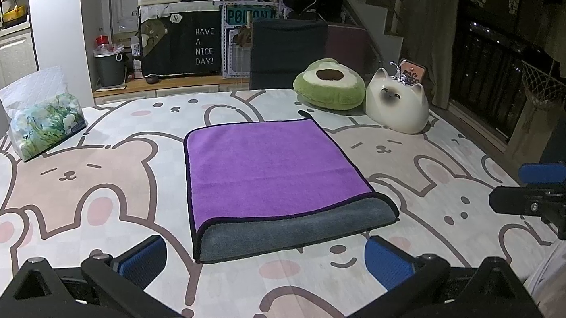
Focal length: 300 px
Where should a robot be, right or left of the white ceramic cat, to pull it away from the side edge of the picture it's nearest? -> left
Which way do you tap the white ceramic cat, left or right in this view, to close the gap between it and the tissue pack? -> left
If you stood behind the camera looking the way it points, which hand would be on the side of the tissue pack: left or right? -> left
